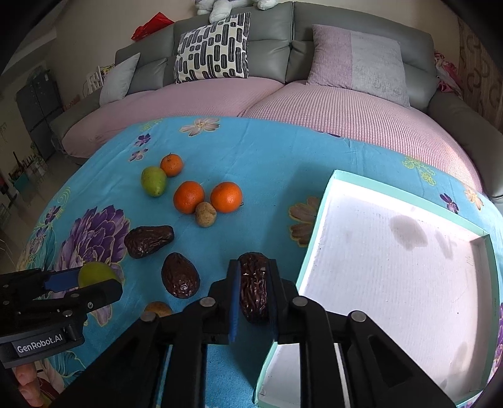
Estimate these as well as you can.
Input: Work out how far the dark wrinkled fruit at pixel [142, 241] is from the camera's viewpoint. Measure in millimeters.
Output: The estimated depth of the dark wrinkled fruit at pixel [142, 241] from the camera is 169 mm.
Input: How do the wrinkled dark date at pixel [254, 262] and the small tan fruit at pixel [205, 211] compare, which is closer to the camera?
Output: Between the wrinkled dark date at pixel [254, 262] and the small tan fruit at pixel [205, 211], the lens is nearest to the wrinkled dark date.
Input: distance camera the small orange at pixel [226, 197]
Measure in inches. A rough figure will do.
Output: The small orange at pixel [226, 197] lies at roughly 8 in from the camera.
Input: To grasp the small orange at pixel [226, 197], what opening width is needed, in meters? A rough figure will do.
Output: Edge to edge, the small orange at pixel [226, 197] spans 0.03 m.
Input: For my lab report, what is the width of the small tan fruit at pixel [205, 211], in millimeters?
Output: A gripper closing on the small tan fruit at pixel [205, 211] needs an opening of about 23 mm.
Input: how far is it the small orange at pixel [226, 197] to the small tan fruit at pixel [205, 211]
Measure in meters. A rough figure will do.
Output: The small orange at pixel [226, 197] and the small tan fruit at pixel [205, 211] are 0.03 m apart.
